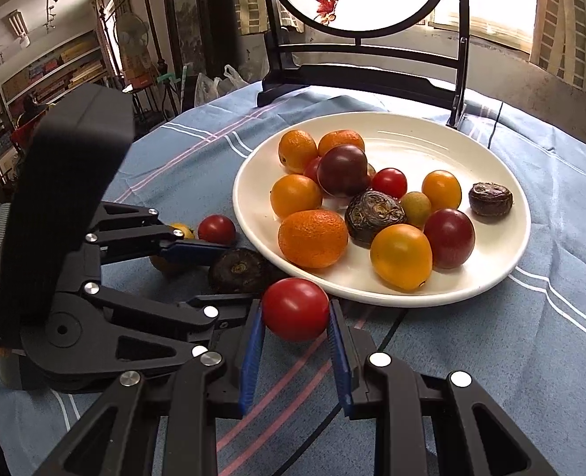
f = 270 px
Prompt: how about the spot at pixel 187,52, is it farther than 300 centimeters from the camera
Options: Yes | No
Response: No

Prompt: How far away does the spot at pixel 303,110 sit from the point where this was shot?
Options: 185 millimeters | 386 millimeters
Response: 386 millimeters

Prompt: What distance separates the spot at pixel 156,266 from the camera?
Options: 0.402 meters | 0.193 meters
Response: 0.193 meters

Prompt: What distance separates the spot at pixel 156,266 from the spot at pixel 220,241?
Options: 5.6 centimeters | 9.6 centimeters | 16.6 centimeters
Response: 5.6 centimeters

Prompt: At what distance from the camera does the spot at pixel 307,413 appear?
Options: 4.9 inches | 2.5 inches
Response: 4.9 inches

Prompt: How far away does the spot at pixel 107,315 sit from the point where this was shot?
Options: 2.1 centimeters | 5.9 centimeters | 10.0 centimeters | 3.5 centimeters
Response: 10.0 centimeters

